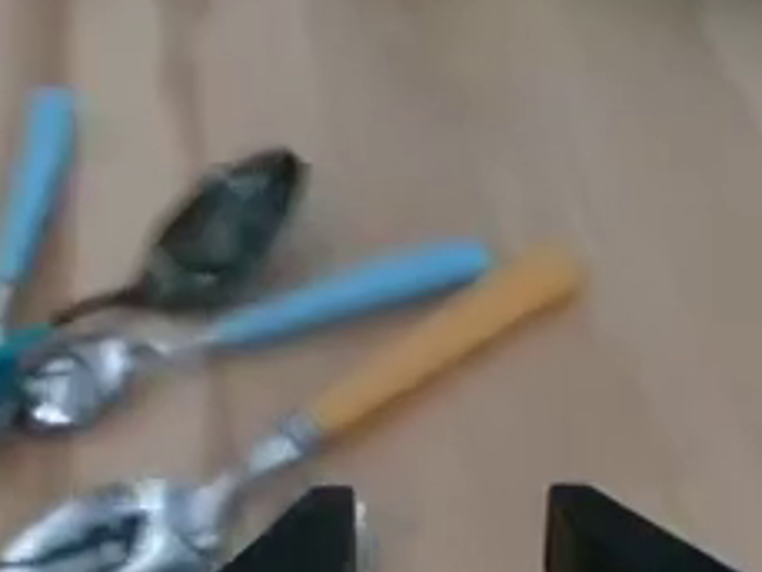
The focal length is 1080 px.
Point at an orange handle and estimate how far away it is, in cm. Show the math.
Pixel: (534, 284)
Opposite edges: (311, 417), (573, 259)
Size in pixels = √((573 - 311)² + (417 - 259)²) = 306 px
True size ≈ 9.4 cm
Depth = focal length × true size / size in pixels = 1080 × 9.4 / 306 = 33.2 cm
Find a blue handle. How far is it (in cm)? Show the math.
Pixel: (424, 271)
Opposite edges: (205, 334), (486, 253)
Size in pixels = √((486 - 205)² + (334 - 253)²) = 292 px
True size ≈ 8.8 cm
Depth = focal length × true size / size in pixels = 1080 × 8.8 / 292 = 32.5 cm
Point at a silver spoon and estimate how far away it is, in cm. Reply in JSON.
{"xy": [121, 547], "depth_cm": 27.4}
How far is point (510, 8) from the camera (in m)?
0.408
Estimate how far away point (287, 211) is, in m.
0.328
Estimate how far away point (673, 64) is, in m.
0.380
